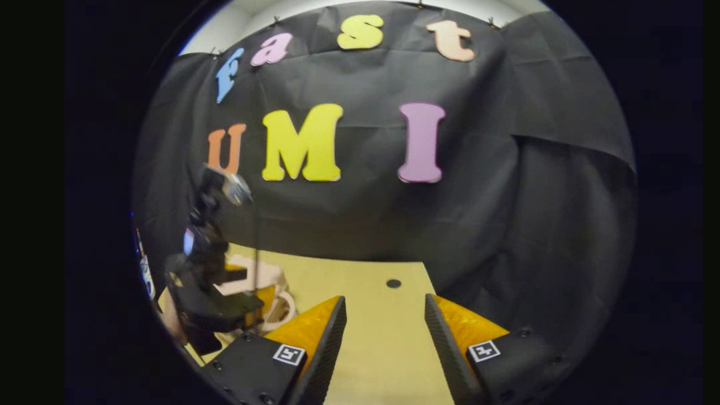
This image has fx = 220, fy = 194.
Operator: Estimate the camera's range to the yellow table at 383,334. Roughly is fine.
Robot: approx. 50 cm
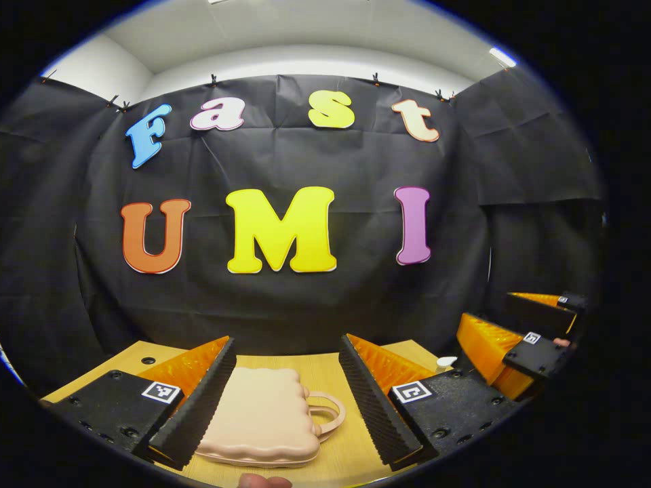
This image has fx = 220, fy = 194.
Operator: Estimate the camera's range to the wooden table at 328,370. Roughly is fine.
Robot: approx. 54 cm
